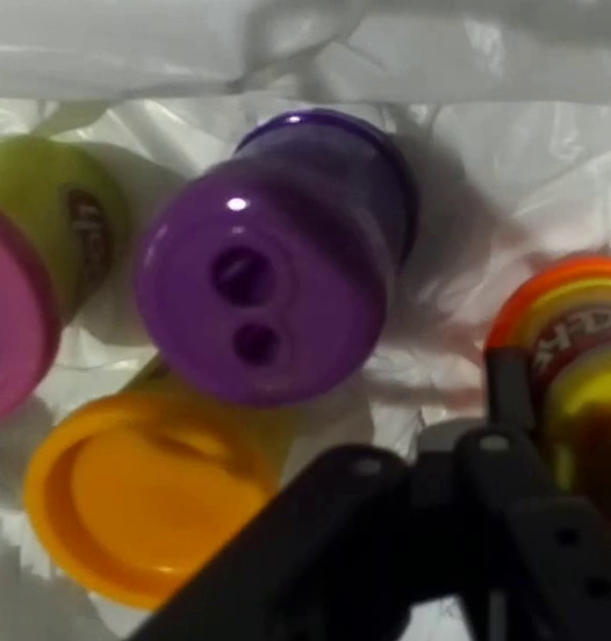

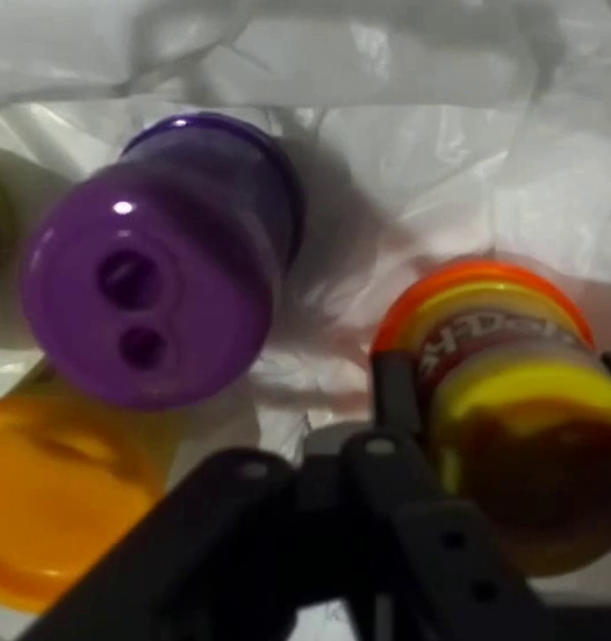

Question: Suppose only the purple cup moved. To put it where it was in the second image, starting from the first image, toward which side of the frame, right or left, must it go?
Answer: left

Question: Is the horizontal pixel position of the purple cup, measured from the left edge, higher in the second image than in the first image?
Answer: no

